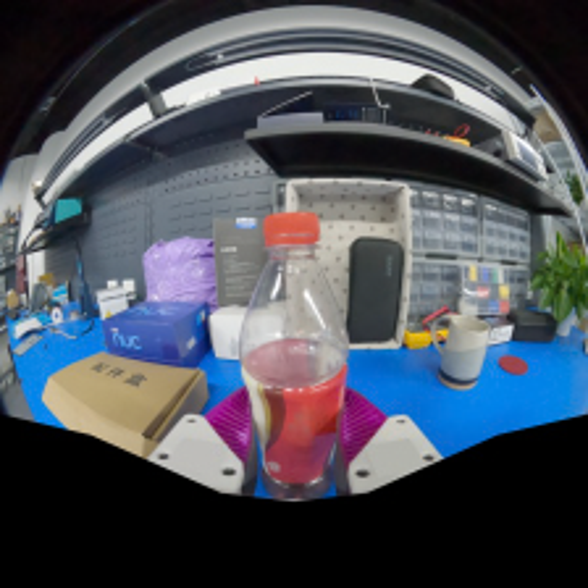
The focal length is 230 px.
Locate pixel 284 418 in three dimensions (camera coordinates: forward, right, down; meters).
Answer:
(0.095, -0.005, 0.059)

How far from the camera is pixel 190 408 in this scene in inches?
9.32

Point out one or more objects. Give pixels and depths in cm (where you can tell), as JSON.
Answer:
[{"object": "green plant", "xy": [563, 276]}, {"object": "cardboard box", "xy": [122, 397], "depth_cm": 18.4}, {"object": "small cup", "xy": [465, 350], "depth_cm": 26.3}, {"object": "purple bag", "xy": [179, 269], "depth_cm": 49.6}, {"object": "blue box", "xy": [156, 332], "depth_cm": 33.4}]

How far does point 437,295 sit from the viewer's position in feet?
1.67

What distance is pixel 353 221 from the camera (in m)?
0.48

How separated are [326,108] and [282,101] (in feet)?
0.45

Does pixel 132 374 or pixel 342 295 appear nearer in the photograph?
pixel 132 374

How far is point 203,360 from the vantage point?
42.9 centimetres

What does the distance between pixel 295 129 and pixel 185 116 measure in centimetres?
44.2

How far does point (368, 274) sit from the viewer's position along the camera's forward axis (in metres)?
0.43

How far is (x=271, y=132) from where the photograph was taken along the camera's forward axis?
355 mm

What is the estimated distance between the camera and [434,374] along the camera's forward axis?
13.28 inches

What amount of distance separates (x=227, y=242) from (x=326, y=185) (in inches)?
9.51

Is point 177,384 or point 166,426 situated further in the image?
point 177,384

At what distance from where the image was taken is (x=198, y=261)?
503 mm

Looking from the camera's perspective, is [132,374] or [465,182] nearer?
[132,374]

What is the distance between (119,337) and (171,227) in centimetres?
53.5

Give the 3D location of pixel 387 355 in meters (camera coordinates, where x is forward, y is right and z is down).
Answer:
(0.429, 0.187, 0.128)
